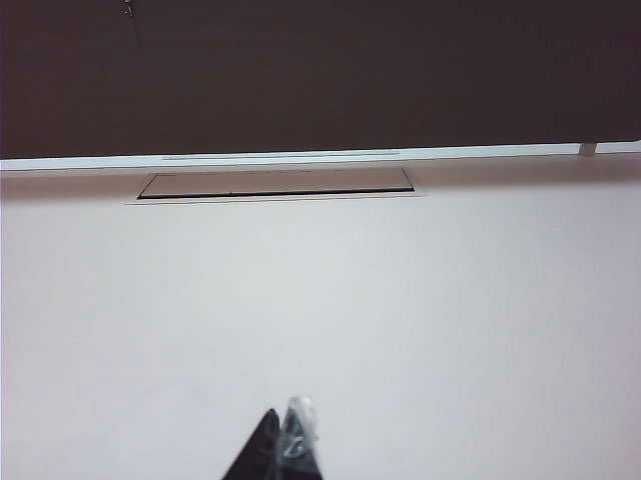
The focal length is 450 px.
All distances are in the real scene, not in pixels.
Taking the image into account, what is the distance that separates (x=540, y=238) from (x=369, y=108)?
0.312m

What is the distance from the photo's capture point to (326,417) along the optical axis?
28.7 centimetres

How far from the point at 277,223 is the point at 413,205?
6.79 inches

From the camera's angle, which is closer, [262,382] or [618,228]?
[262,382]

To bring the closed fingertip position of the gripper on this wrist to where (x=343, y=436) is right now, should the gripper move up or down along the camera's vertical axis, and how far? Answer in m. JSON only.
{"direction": "down", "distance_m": 0.082}

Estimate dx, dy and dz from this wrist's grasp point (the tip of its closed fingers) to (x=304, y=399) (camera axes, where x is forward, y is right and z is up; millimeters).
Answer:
(205, -5, -69)

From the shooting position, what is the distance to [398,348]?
1.125 feet

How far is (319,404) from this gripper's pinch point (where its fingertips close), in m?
0.214

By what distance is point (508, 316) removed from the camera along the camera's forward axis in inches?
14.74

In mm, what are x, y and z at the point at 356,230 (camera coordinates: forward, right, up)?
(513, 34, 9)

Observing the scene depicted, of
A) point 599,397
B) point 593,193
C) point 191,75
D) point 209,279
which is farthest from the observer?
point 191,75

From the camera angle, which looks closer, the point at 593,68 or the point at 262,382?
the point at 262,382

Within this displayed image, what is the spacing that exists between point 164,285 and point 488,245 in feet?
1.070

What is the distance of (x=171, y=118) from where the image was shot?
2.188 ft

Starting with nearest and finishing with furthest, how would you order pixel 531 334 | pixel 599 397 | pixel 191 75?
pixel 599 397 < pixel 531 334 < pixel 191 75

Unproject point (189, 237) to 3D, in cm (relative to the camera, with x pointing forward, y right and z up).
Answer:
(50.3, -15.1, 0.1)

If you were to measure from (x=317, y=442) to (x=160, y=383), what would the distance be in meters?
0.119

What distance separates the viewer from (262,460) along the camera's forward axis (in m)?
0.080

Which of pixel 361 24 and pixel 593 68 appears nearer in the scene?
pixel 361 24

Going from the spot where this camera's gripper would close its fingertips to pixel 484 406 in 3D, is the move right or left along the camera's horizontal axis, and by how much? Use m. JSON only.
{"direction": "right", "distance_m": 0.110}

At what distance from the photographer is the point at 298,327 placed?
1.199 feet

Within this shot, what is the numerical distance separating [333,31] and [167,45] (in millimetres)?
225

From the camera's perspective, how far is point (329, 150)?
0.699m

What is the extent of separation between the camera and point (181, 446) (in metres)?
0.271

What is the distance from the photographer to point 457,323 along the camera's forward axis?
0.367m

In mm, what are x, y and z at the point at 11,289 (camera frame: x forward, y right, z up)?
(419, -288, -47)

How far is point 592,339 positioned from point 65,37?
2.299 feet
